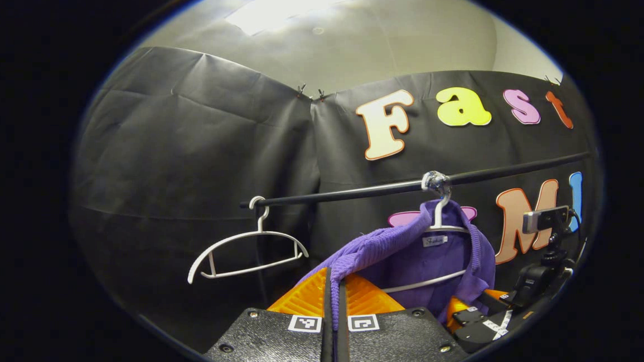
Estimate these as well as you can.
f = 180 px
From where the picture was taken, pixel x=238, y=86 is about 0.56 meters away.
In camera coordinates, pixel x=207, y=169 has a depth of 0.44 meters.
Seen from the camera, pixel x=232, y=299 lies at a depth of 0.38 meters.
